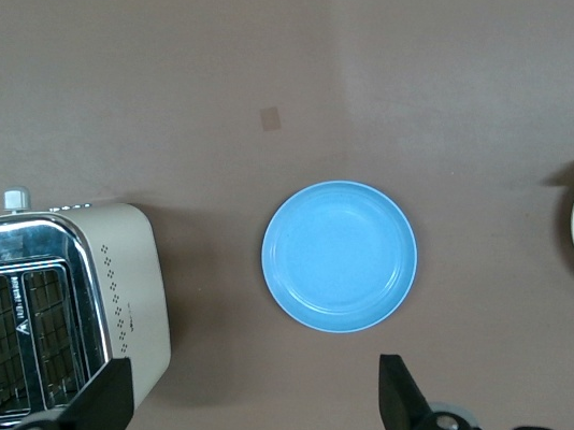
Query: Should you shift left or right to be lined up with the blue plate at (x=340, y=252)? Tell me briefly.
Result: With the gripper as reference, the blue plate at (x=340, y=252) sits to the right.
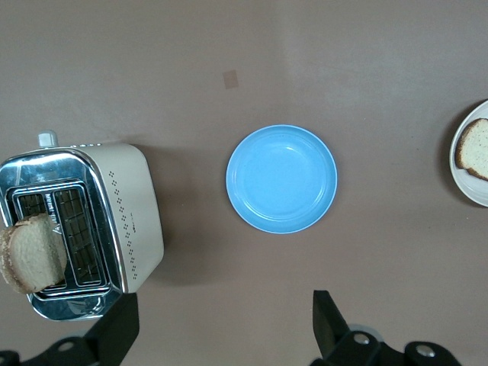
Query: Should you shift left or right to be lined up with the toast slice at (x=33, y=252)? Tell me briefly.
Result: With the gripper as reference, the toast slice at (x=33, y=252) sits to the left.
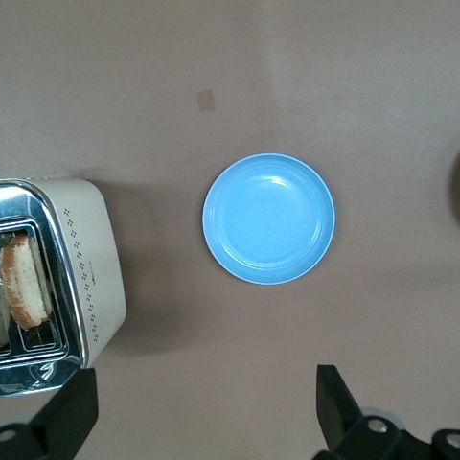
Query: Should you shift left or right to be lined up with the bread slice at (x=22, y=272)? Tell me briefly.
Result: With the gripper as reference, the bread slice at (x=22, y=272) sits to the left.
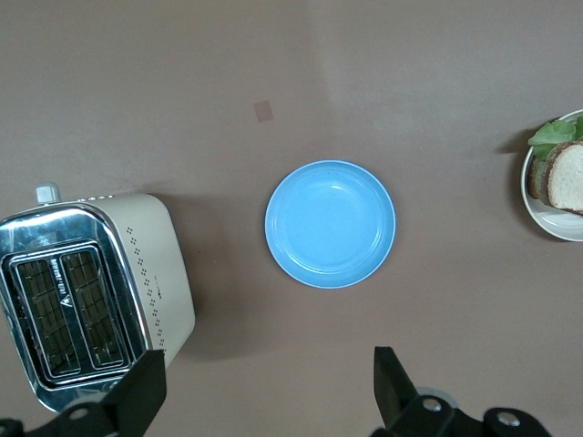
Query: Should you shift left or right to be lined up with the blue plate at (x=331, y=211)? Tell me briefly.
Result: With the gripper as reference, the blue plate at (x=331, y=211) sits to the right.
